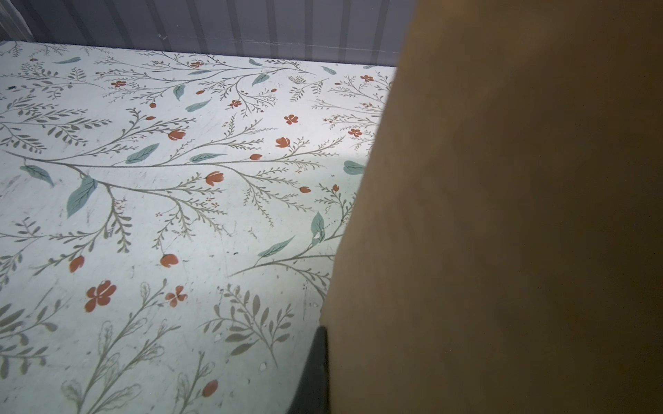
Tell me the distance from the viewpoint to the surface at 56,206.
Approximately 7.0 in
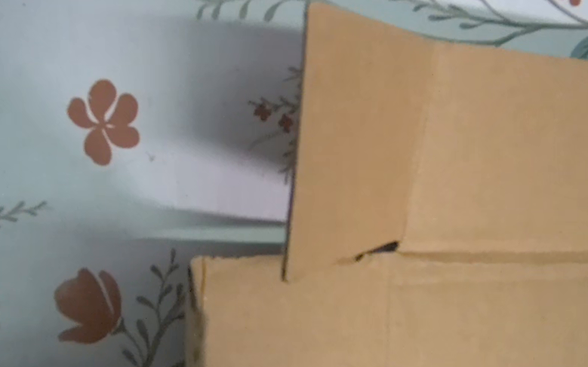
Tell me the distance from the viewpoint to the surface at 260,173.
Approximately 5.1 in
